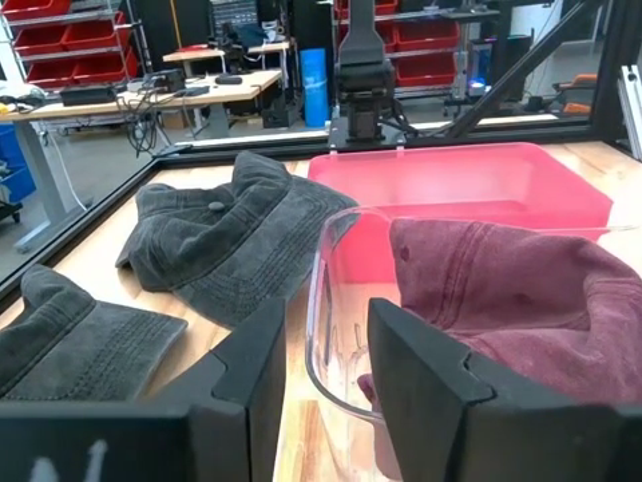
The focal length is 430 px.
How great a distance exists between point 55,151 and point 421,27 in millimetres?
3295

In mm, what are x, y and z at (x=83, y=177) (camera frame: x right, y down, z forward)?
(-1774, -476, 3106)

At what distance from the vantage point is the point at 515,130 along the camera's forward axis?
745mm

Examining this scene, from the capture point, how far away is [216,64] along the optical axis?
3.599 metres

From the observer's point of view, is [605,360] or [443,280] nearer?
[605,360]

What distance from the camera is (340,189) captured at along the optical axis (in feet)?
1.818

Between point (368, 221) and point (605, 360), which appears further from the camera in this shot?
point (368, 221)

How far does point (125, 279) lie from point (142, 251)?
0.058m

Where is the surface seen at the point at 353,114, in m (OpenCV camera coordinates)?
(0.052, -0.204, 0.706)

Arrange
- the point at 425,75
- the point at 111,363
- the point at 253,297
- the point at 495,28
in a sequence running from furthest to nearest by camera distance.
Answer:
the point at 425,75 > the point at 495,28 > the point at 253,297 > the point at 111,363

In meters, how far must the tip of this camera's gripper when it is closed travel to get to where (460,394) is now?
0.052

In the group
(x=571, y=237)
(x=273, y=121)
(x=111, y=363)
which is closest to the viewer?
(x=571, y=237)

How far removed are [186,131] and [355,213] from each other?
2.947 metres

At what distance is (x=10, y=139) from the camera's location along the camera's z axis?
287.5 cm

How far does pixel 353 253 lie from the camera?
1.249 ft

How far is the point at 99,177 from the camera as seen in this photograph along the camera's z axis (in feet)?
10.080

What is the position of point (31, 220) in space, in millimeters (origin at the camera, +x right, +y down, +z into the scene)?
(-2000, -144, 2836)

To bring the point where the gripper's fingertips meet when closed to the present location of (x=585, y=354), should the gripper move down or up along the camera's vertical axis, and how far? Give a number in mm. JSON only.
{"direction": "down", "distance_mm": 25}

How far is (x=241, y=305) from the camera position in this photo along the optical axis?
34.9 cm

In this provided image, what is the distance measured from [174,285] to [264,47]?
3415mm

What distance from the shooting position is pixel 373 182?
0.550 m

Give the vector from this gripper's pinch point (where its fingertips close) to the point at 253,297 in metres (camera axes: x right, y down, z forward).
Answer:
(-0.056, 0.025, 0.232)

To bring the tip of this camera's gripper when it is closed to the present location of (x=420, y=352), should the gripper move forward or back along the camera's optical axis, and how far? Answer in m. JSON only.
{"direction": "back", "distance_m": 0.036}

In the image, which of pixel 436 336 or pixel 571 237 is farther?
pixel 571 237

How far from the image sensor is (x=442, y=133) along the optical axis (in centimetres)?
74.8

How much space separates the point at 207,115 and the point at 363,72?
263.5 cm

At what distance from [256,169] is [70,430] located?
1.368 feet
